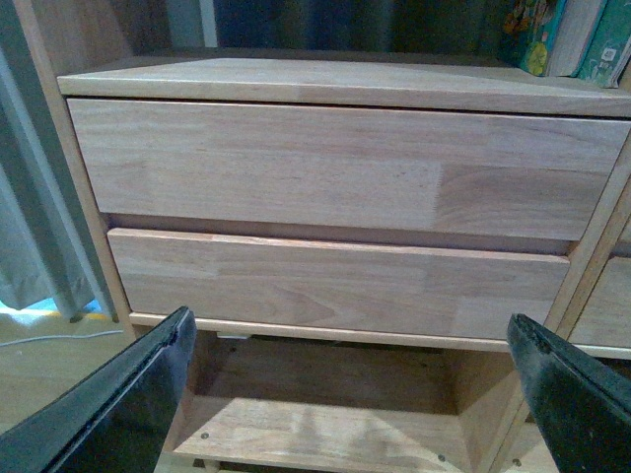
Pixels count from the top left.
Which is farther away in this picture, the floor at pixel 40,345 or the spot at 154,262?
Answer:
The floor at pixel 40,345
Report the depth value at the spot at 546,188.
Answer:
39.5cm
Which sits in front relative to the camera, the spot at 198,418 or the spot at 523,166?
Answer:
The spot at 523,166
Tell me how far into the scene the spot at 614,247 sits, measured from the camera.
Answer:
43.7cm
Give the 3D distance separating the spot at 614,247 and the floor at pixel 40,345.
Answer:
127.7cm
What's the range from the camera to the spot at 468,241?
Answer:
44.5cm
How distant is the spot at 198,418 from the spot at 523,166?
Answer:
71.7cm
